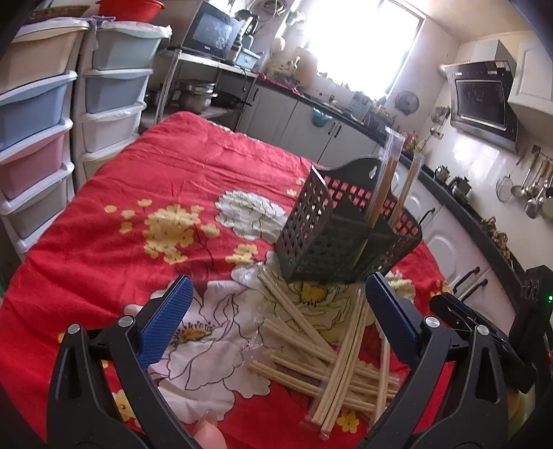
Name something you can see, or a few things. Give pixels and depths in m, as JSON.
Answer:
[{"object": "red floral cloth", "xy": [180, 166], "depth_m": 0.333}]

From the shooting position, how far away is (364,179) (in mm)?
257

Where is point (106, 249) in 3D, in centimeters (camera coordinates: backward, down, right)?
(-17.2, 3.1, -18.0)

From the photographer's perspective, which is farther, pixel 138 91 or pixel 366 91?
pixel 366 91

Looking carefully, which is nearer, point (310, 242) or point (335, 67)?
point (310, 242)

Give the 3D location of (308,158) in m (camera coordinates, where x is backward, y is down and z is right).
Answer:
(-1.933, -0.578, 0.309)

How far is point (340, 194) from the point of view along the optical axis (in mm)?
264

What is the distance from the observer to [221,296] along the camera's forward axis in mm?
189

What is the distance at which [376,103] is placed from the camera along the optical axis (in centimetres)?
191.9

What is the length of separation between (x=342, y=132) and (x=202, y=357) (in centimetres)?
193.1

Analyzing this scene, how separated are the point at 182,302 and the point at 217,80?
2106mm

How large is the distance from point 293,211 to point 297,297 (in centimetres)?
10.2

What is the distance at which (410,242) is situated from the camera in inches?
9.91

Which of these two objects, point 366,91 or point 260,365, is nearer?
point 260,365

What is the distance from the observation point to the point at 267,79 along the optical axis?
159.2cm

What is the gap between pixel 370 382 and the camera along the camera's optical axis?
167 millimetres

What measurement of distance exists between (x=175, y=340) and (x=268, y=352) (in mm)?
84

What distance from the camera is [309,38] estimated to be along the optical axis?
1732mm
